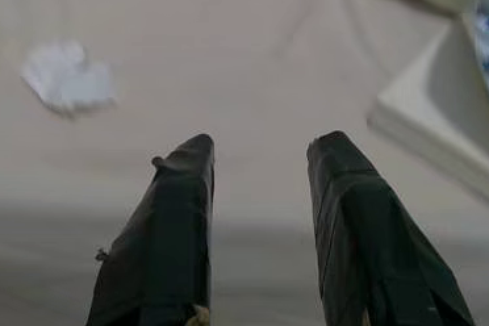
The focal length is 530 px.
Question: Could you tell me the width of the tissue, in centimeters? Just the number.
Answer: 5.2

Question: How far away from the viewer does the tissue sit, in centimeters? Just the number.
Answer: 34.9

